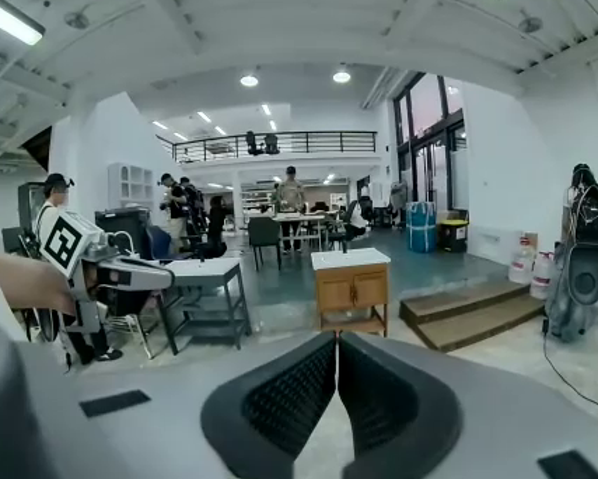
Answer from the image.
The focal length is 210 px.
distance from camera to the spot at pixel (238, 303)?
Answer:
192.9 cm
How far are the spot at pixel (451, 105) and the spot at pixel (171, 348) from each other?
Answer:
630.2 cm
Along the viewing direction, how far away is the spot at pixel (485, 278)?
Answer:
196.5 cm
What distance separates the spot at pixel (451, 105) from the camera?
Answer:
352.7 cm
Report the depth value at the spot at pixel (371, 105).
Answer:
713.0 cm
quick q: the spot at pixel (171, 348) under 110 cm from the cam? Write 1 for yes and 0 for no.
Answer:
0
